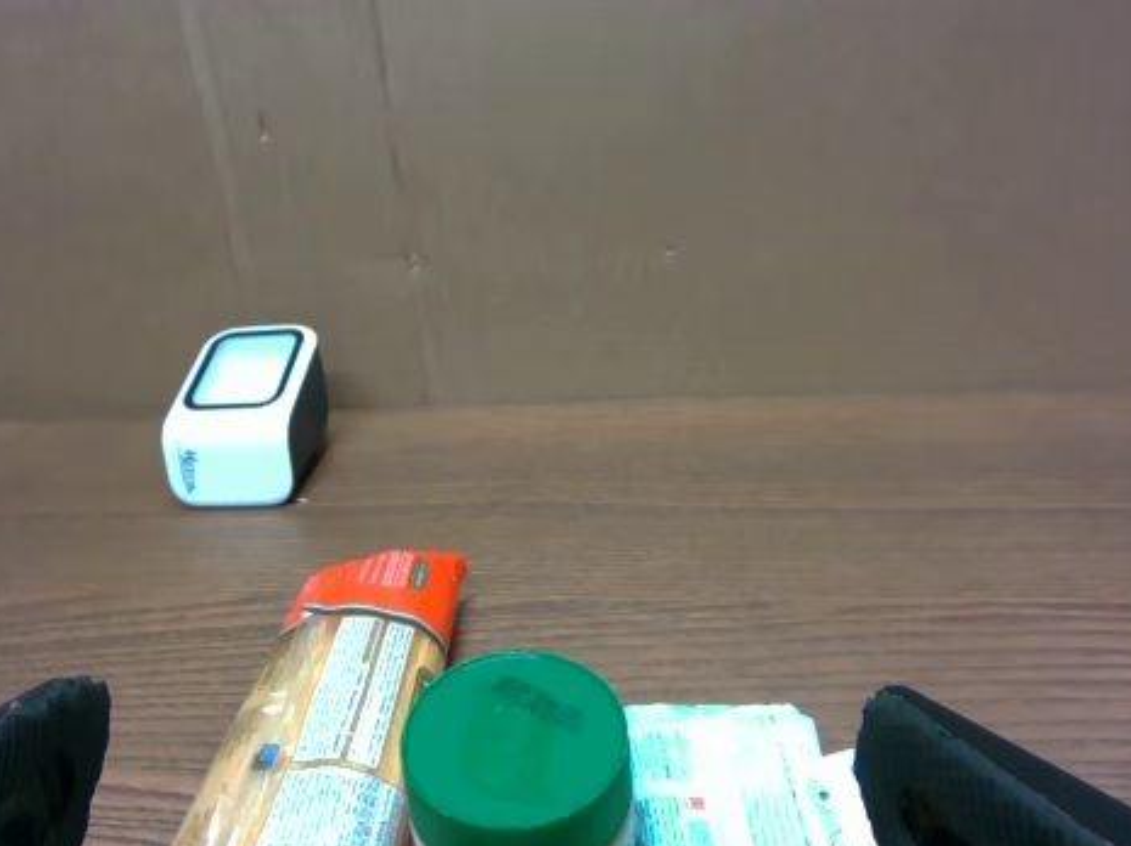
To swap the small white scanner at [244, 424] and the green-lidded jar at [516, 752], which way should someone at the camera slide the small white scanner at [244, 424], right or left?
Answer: right
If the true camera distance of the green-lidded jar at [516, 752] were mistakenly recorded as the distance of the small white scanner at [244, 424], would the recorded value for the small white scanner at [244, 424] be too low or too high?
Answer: too low
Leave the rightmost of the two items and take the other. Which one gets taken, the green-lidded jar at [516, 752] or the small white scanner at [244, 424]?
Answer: the small white scanner
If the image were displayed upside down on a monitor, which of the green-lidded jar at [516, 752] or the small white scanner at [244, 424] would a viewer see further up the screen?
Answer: the green-lidded jar
